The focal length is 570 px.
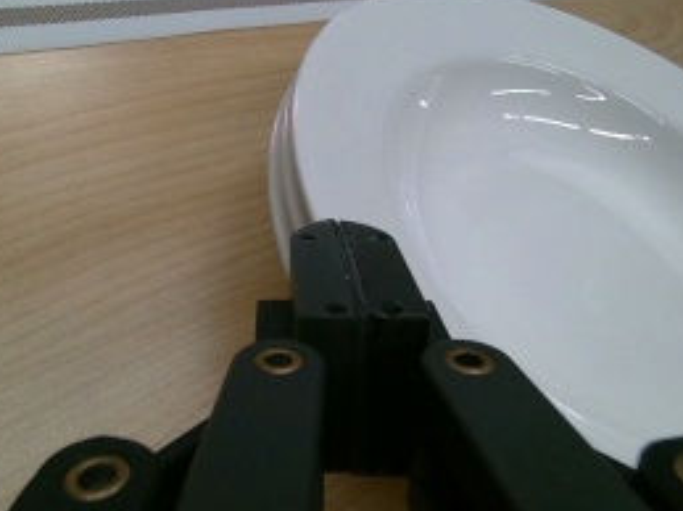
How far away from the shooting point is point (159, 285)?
157 mm

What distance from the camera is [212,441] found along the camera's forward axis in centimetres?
5.9

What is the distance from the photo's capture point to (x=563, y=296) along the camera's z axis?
7.71 inches

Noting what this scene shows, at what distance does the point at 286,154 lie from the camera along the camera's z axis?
0.435 feet

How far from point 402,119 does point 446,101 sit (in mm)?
30

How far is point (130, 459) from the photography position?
5.9 cm

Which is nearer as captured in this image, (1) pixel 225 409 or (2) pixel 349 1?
(1) pixel 225 409

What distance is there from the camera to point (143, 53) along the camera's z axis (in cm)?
21.0

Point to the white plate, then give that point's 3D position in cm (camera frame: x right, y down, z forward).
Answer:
[570,185], at (8.7, -2.7, 22.5)

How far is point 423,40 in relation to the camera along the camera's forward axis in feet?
0.65

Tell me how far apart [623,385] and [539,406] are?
0.439ft

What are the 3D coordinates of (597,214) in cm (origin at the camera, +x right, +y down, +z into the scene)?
(9.5, -1.6, 22.3)

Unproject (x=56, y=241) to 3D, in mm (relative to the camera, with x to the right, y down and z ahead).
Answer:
(-79, -4, 153)

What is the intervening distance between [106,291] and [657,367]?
0.17 metres

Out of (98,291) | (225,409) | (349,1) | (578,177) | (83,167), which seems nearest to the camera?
(225,409)

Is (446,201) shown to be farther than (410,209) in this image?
Yes

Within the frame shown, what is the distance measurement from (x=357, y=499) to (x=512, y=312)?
0.08m

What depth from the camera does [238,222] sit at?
0.18 m
